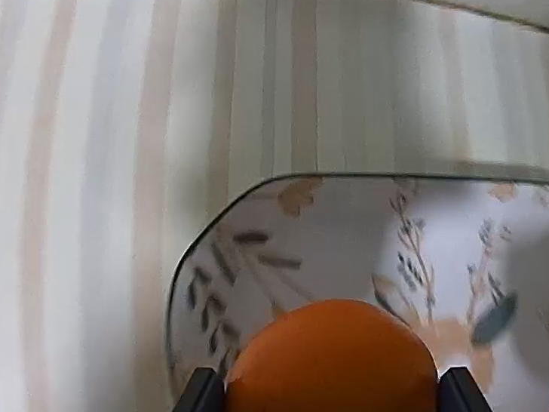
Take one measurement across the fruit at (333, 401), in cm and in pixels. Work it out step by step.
Actual size ≈ 5.0 cm
Endpoints: (225, 401), (434, 401)
Apparent size = 434 - 225 = 209 px
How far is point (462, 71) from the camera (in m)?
0.263
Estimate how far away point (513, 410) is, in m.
0.239
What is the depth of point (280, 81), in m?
0.235
